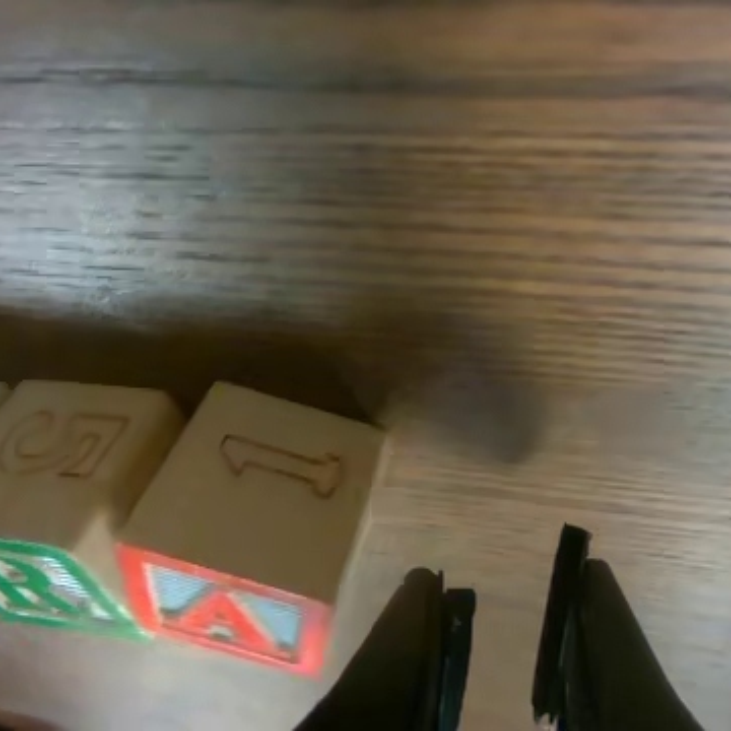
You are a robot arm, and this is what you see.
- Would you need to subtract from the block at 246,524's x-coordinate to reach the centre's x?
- No
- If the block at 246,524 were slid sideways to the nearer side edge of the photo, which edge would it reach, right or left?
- Left
